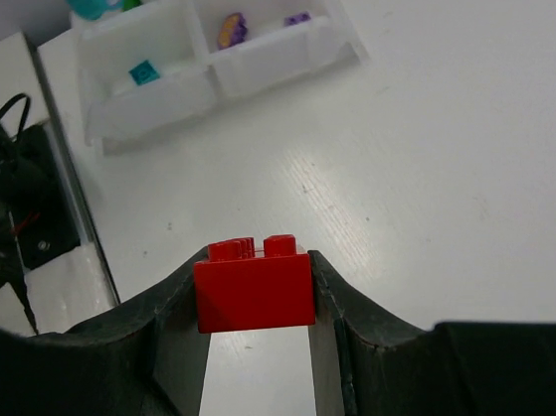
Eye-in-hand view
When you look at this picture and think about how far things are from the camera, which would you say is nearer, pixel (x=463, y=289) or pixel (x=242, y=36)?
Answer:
That's pixel (x=463, y=289).
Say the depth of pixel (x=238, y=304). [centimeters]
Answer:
11.2 centimetres.
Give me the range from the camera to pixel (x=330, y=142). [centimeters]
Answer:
Close to 45.0 centimetres.
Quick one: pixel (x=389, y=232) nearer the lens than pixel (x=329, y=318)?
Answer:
no
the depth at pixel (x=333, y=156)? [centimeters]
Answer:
Its depth is about 44.3 centimetres.
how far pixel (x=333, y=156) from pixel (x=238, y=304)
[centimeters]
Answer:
The distance is about 35.0 centimetres.
